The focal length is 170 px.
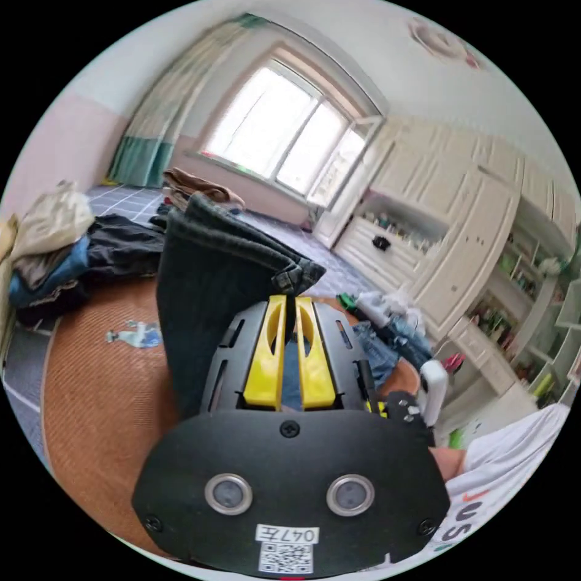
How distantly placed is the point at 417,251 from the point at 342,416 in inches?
94.77

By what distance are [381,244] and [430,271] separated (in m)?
0.736

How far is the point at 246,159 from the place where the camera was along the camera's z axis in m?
2.417

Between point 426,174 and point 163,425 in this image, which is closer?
point 163,425

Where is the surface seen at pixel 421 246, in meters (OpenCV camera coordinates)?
(1.749, -0.599, 1.873)

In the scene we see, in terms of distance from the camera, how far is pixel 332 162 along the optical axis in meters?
2.770

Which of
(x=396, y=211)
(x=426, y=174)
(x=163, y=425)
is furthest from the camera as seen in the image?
(x=396, y=211)

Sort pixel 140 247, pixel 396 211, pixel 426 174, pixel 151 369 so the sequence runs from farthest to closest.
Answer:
1. pixel 396 211
2. pixel 426 174
3. pixel 140 247
4. pixel 151 369

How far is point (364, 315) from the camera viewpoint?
1097 mm

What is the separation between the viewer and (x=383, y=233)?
7.031 ft

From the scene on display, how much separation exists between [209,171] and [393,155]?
2.827 m

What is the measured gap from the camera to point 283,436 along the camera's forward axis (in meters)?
0.042

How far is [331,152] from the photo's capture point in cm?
276.6

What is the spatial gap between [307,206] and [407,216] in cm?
177.5

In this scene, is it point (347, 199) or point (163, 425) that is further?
point (347, 199)

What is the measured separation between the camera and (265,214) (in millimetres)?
2745

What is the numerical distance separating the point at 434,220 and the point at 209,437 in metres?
2.661

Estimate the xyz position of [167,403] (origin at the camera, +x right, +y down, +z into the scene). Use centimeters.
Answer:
(-25.9, 23.4, 25.8)

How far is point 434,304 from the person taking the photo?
157.1 centimetres

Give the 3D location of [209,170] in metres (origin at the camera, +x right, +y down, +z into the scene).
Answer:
(-1.132, -1.680, 1.929)

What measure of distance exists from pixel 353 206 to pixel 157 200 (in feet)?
8.475

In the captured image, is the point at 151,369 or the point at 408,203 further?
the point at 408,203

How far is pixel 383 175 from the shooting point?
7.003 ft
